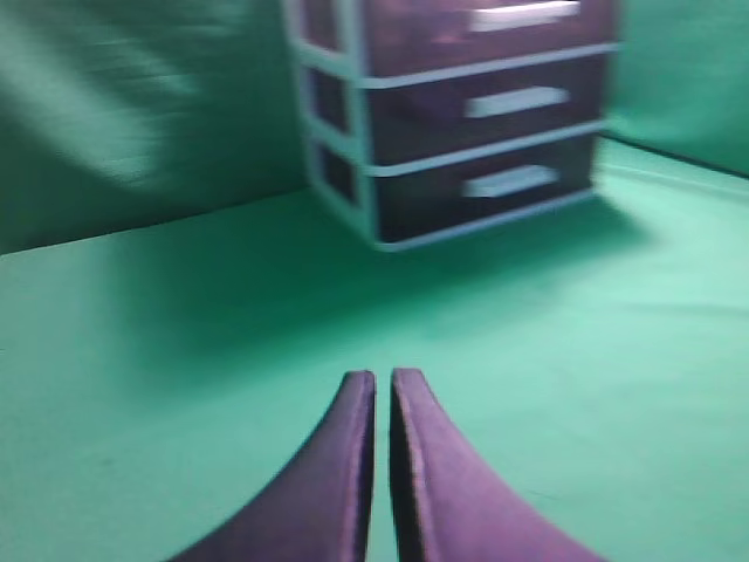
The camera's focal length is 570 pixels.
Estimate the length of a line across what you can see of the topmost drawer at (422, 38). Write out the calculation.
True span ≈ 36.5 cm
Edges: (306, 38), (613, 38)
Span in the image = 613 − 306 = 307 px
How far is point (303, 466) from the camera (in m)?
0.082
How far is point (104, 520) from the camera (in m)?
0.371
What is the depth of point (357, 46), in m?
0.560
